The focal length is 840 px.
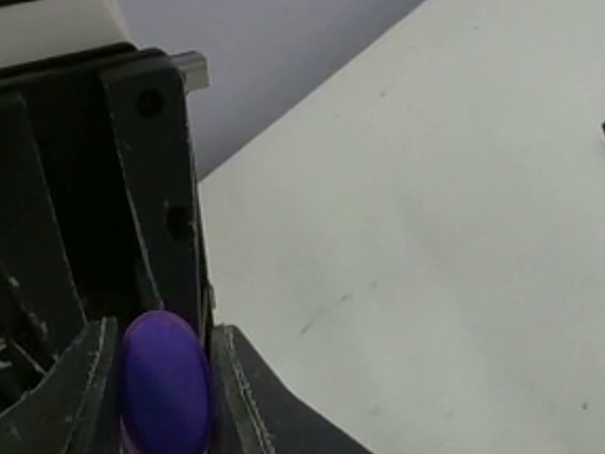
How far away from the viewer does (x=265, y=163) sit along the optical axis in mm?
729

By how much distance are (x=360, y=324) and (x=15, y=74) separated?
1.125ft

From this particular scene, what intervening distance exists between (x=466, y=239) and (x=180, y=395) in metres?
0.399

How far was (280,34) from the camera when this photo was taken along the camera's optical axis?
76.1 centimetres

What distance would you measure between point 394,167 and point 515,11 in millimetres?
145

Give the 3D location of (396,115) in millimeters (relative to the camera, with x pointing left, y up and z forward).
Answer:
(-69, 85, 641)

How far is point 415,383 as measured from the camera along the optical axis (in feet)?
1.538

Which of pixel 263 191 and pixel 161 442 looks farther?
pixel 263 191

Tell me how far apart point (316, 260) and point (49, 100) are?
0.394 metres

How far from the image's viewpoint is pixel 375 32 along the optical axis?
773 mm

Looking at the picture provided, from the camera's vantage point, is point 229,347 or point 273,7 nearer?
point 229,347

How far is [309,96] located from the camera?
751mm

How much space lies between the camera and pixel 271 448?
0.285 feet

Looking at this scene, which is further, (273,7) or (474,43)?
(273,7)

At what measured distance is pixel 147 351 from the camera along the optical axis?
0.132m

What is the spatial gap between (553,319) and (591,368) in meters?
0.036

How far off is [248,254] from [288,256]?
0.163ft

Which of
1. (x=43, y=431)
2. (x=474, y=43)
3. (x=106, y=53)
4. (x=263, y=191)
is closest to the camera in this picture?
(x=43, y=431)

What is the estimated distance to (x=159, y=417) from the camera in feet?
0.418

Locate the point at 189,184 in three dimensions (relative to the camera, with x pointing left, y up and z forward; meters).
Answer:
(0.031, 0.011, 0.222)

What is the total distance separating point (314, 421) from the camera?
96 mm

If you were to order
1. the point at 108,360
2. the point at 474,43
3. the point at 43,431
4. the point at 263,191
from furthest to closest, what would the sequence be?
the point at 263,191 → the point at 474,43 → the point at 108,360 → the point at 43,431

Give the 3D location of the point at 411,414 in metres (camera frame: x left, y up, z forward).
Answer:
(-0.056, -0.099, 0.457)
